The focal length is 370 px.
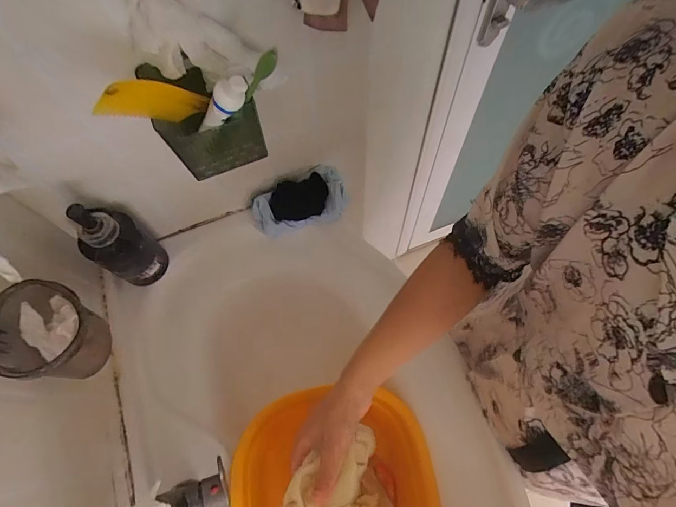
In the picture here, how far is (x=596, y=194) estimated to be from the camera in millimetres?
236

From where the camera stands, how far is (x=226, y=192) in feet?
2.072

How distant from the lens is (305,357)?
76.2cm

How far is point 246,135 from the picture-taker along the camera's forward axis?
0.434 m

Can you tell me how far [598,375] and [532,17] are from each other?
0.734 metres

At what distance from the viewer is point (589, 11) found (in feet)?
2.496

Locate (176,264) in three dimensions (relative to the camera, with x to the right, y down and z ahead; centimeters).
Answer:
(-28.6, 1.9, 65.2)

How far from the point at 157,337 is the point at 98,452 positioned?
270mm

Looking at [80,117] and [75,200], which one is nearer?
[80,117]

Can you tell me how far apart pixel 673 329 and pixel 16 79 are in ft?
1.920

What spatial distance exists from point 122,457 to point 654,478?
22.53 inches

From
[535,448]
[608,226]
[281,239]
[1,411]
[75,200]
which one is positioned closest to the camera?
[608,226]

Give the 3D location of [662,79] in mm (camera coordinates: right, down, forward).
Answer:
(162, -87, 184)

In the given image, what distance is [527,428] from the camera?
1.300 feet

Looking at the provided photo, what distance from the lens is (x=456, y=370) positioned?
54.6cm

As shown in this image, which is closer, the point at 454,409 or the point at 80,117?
the point at 80,117

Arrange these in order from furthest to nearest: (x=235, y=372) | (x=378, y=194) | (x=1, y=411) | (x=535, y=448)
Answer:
(x=378, y=194) > (x=235, y=372) > (x=535, y=448) > (x=1, y=411)

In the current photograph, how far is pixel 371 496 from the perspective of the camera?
0.562 metres

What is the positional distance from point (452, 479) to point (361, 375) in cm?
24.6

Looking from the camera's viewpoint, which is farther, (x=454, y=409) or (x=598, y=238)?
(x=454, y=409)

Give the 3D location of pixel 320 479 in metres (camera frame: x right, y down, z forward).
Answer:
(-0.018, 0.234, 0.383)

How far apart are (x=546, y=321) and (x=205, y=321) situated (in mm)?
583

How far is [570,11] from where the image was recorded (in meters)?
0.746
